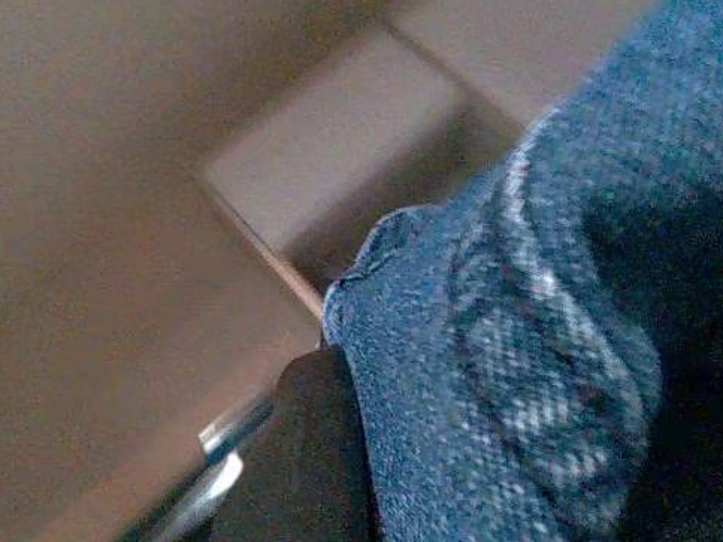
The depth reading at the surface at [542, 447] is 54 millimetres.
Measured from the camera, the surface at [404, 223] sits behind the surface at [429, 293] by 45 millimetres.
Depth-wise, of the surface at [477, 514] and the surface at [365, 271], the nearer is the surface at [477, 514].
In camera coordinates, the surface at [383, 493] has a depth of 59 millimetres.
